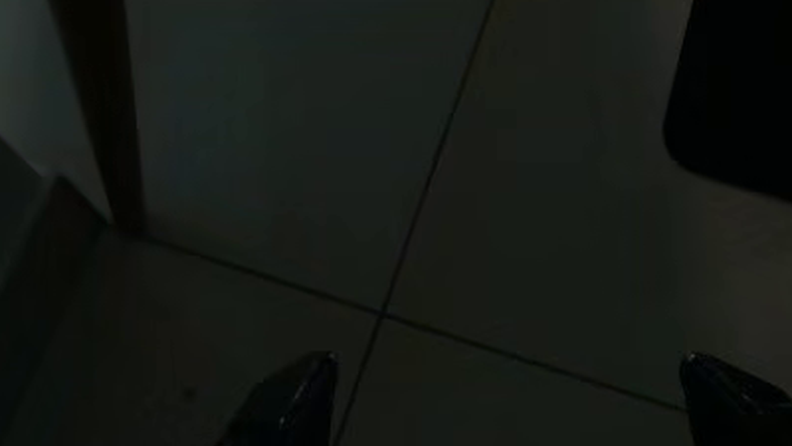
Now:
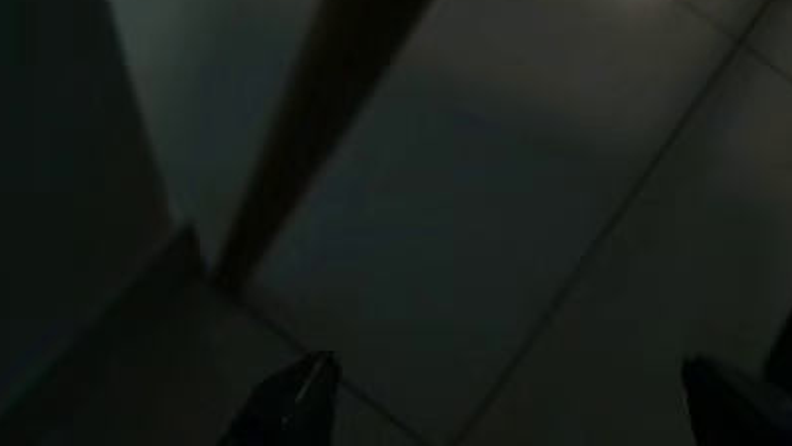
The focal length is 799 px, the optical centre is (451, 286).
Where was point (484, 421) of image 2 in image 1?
[405, 267]
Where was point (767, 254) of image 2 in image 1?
[635, 27]
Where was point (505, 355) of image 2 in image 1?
[408, 204]
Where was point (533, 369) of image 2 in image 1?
[438, 207]
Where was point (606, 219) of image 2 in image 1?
[469, 49]
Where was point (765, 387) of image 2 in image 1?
on the gripper
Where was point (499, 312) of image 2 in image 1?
[392, 167]
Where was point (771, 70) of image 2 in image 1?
out of view
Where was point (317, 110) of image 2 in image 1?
[77, 13]
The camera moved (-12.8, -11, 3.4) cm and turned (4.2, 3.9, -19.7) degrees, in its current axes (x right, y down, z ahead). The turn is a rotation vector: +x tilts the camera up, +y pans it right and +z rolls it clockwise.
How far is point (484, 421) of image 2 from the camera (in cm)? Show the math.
In image 1: (405, 267)
Lens distortion: small
Corrected for the turn = (405, 267) rotated by (-4.2, -3.9, 19.7) degrees = (350, 301)
Shift in x = 350 - 484 = -134 px
Pixels from centre = 350 - 451 = -101 px
Depth = (focal length * move right - pixels from centre * move ahead) / shift = (799 * (-12.8) - (-101) * 3.4) / (-134) = (-10227.2 - (-343.4)) / (-134) = -9883.8 / (-134) = 73.8 cm
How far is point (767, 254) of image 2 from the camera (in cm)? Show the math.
In image 1: (635, 27)
Lens distortion: small
Corrected for the turn = (635, 27) rotated by (-4.2, -3.9, 19.7) degrees = (641, 158)
Shift in x = 641 - 767 = -126 px
Pixels from centre = 641 - 451 = 190 px
Depth = (focal length * move right - pixels from centre * move ahead) / shift = (799 * (-12.8) - 190 * 3.4) / (-126) = (-10227.2 - 646) / (-126) = -10873.2 / (-126) = 86.3 cm
